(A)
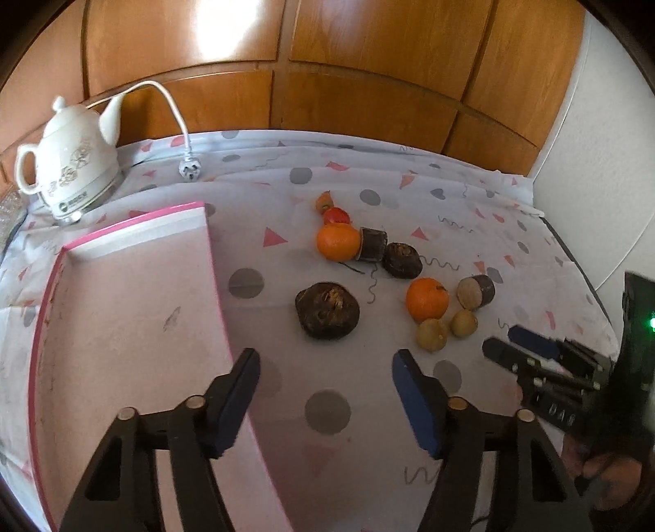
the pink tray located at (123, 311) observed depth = 0.163m.
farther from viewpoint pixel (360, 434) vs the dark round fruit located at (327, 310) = The dark round fruit located at (327, 310).
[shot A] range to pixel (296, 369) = 0.168m.
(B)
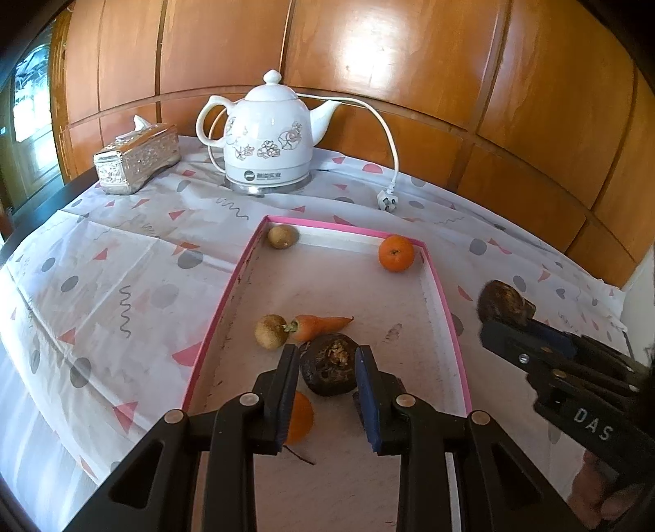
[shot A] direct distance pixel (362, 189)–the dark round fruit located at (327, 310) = 0.227m.
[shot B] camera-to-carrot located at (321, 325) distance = 0.188m.
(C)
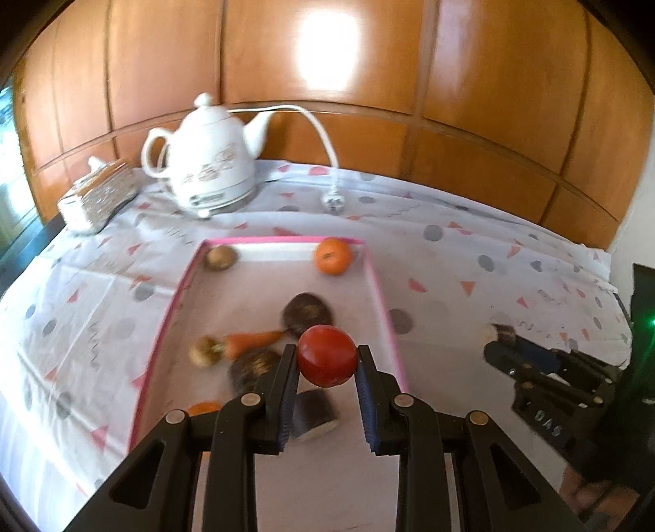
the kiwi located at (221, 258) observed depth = 0.258m.
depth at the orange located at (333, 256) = 0.251m.
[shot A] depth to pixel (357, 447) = 0.139m.
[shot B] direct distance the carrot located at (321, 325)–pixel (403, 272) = 0.132m.
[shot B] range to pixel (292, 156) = 0.336m.
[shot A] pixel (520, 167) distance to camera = 0.528m.
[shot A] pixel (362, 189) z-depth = 0.336m.
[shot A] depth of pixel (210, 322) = 0.174m.
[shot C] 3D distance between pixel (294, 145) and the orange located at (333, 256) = 0.318m.
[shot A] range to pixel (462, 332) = 0.201m.
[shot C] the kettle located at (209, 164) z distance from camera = 0.305m.
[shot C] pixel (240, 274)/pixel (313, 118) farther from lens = Pixel (313, 118).
